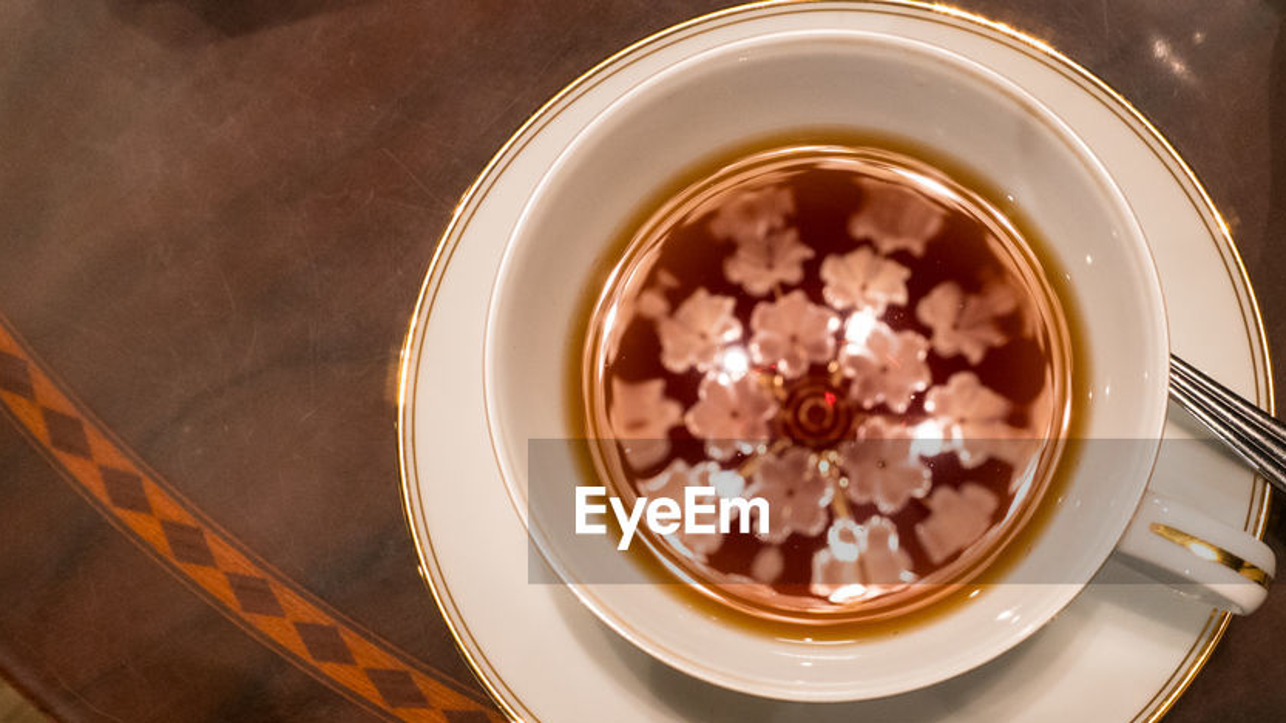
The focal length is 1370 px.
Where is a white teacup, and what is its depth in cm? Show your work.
Position in the image: (942, 138)
Endpoints: (533, 203), (1274, 564)
Size in the image = √((1274 - 533)² + (564 - 203)²) = 824 px
True size ≈ 12.6 cm
Depth = focal length × true size / size in the image = 1370 × 12.6 / 824 = 20.9 cm
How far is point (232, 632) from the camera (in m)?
0.232
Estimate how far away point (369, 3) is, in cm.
23.7
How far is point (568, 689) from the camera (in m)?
0.225
